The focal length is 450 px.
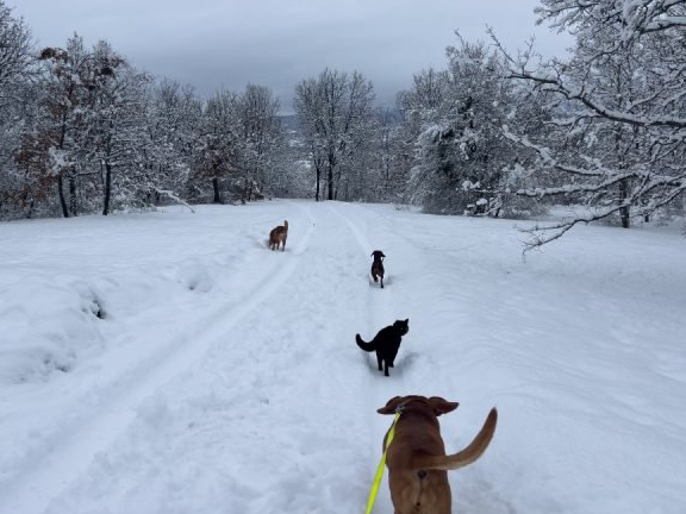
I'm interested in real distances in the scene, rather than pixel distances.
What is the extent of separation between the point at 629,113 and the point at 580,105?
94cm

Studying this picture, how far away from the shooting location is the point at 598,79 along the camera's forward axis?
1794 cm

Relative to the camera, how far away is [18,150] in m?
21.5

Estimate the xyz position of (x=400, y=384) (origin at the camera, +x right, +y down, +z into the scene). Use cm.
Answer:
(72, 162, 594)

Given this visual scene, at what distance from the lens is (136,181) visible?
2475cm

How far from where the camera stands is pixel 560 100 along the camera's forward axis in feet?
29.8

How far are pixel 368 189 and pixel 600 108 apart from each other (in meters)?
49.8

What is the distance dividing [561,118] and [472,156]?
21.2 meters

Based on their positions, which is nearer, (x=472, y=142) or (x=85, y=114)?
(x=85, y=114)

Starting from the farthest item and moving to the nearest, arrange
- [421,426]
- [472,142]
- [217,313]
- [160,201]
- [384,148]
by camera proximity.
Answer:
1. [384,148]
2. [160,201]
3. [472,142]
4. [217,313]
5. [421,426]

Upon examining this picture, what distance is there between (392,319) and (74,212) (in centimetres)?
2643

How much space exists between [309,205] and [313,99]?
16835 mm

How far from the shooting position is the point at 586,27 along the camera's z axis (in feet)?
28.4

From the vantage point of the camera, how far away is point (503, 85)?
378 inches

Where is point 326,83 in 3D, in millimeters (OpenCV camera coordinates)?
(-1997, -20593, 52076)

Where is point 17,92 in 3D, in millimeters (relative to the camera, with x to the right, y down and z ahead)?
(-19241, -9759, 24570)

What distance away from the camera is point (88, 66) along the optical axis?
21.9 metres

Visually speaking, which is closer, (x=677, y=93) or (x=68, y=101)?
(x=677, y=93)

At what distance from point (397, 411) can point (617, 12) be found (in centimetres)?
701

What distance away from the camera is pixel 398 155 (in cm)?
5068

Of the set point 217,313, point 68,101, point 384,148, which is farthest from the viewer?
point 384,148

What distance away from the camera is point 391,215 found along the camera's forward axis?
29407 millimetres
